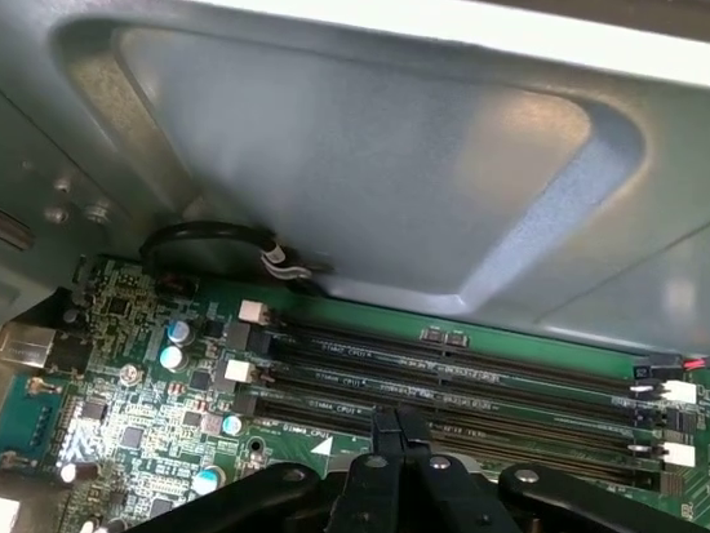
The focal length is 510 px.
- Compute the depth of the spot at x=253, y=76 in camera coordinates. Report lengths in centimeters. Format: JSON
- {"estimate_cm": 8.2}
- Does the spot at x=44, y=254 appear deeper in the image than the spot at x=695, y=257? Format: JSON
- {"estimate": true}
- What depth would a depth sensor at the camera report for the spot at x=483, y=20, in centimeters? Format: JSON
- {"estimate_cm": 4.8}
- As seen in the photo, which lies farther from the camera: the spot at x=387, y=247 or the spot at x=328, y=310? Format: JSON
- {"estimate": "spot at x=328, y=310"}
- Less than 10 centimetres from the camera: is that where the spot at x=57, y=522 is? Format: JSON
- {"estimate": false}
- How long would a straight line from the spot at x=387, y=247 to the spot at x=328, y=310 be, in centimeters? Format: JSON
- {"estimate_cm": 5.4}
